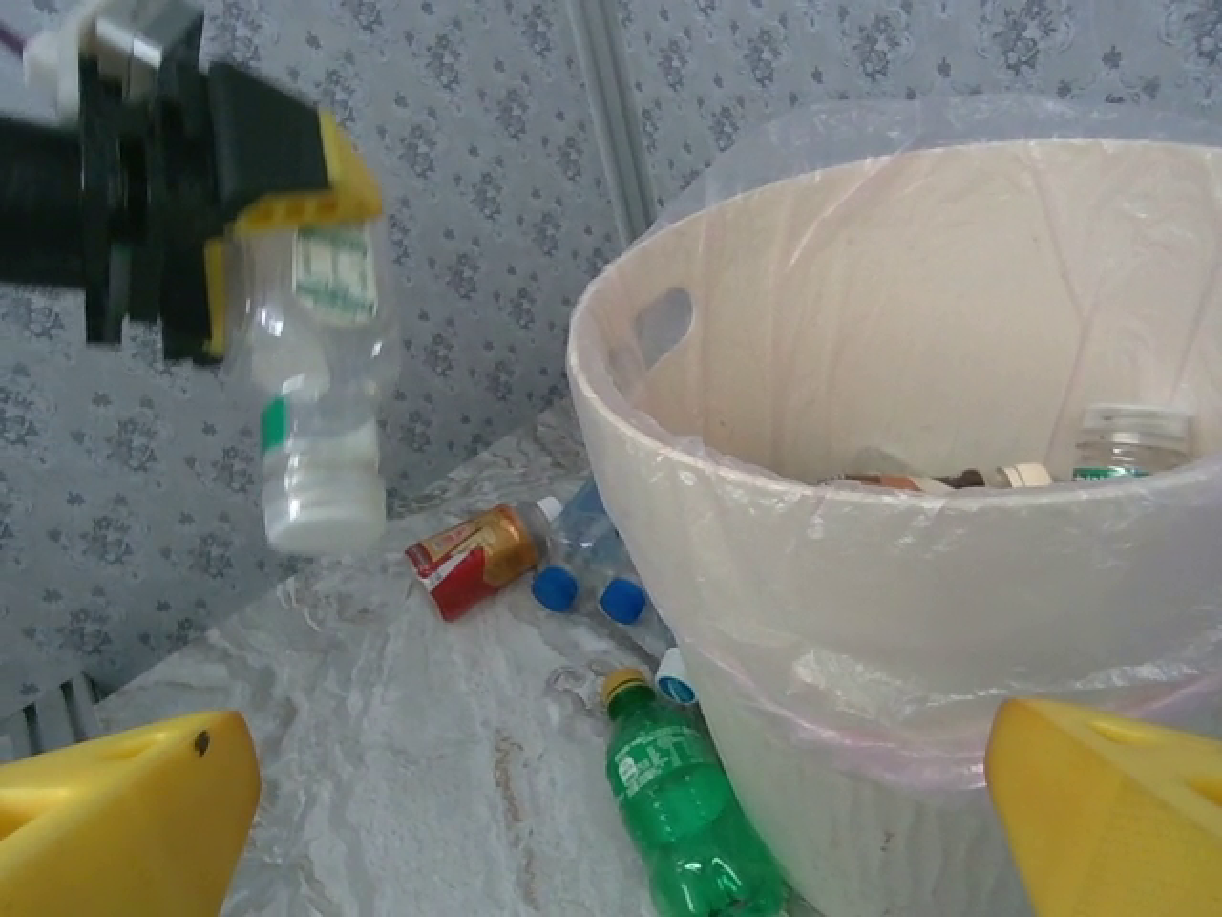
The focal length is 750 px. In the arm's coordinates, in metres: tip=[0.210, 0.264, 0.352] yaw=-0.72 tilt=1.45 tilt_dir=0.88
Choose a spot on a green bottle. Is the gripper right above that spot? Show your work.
Green bottle: pixel (711, 864)
Spot straight below the gripper: below the image
Gap right in the image ≈ -0.019 m
Gap up in the image ≈ 0.134 m
Image right, in the arm's axes = (cos(yaw), sin(yaw)) = (cos(-0.72), sin(-0.72)) = (0.752, -0.659)
Image up, in the arm's axes = (-sin(yaw), cos(yaw)) = (0.659, 0.752)
Move = gap right × image right + gap up × image up = -0.019 × (0.752, -0.659) + 0.134 × (0.659, 0.752) = (0.074, 0.113) m
Target = tip + move = (0.210, 0.264) + (0.074, 0.113) = (0.284, 0.377) m
Length of the move = √(0.074² + 0.113²) = 0.135 m
Lined up (within 0.02 m)? 0.135 ≥ 0.02, so no
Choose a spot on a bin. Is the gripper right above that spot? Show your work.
Bin: pixel (999, 266)
Spot straight below the gripper: below the image
Gap right in the image ≈ 0.177 m
Gap up in the image ≈ 0.297 m
Image right, in the arm's axes = (cos(yaw), sin(yaw)) = (cos(-0.72), sin(-0.72)) = (0.752, -0.659)
Image up, in the arm's axes = (-sin(yaw), cos(yaw)) = (0.659, 0.752)
Move = gap right × image right + gap up × image up = 0.177 × (0.752, -0.659) + 0.297 × (0.659, 0.752) = (0.329, 0.107) m
Target = tip + move = (0.210, 0.264) + (0.329, 0.107) = (0.539, 0.371) m
Length of the move = √(0.329² + 0.107²) = 0.346 m
Lined up (within 0.02 m)? 0.346 ≥ 0.02, so no
